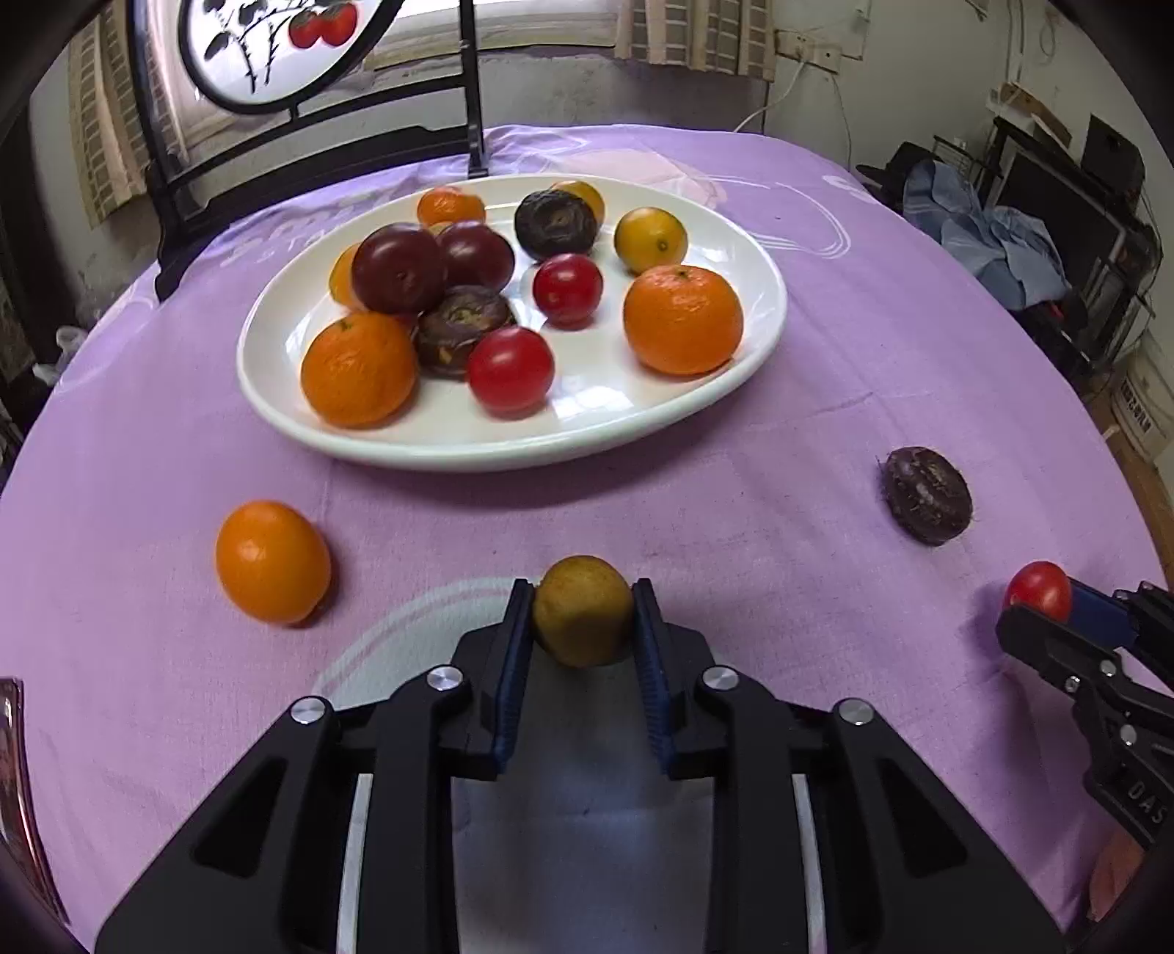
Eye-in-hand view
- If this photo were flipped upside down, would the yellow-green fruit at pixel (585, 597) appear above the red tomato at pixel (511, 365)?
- yes
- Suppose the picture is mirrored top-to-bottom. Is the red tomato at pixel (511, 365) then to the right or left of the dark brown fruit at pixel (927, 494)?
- left
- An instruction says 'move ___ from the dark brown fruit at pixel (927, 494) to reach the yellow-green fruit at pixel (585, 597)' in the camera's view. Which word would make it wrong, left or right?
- right
